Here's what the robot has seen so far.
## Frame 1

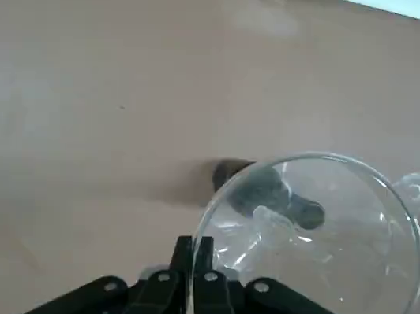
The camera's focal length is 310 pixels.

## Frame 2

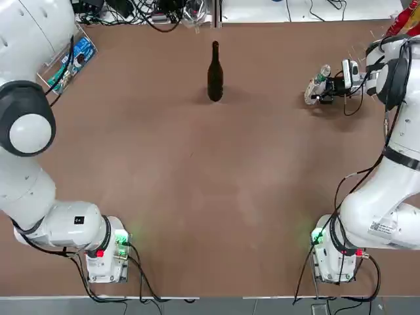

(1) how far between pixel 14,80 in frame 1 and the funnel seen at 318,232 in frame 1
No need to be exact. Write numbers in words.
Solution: five hundred forty-six millimetres
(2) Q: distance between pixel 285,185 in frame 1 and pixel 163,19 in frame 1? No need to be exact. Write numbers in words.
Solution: four hundred eighty-nine millimetres
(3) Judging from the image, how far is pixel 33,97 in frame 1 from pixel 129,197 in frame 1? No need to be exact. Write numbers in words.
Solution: two hundred thirty-seven millimetres
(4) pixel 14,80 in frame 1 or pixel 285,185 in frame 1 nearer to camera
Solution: pixel 285,185 in frame 1
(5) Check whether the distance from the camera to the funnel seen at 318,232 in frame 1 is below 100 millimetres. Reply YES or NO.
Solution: NO
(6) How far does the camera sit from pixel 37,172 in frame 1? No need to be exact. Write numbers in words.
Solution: five hundred twenty-three millimetres
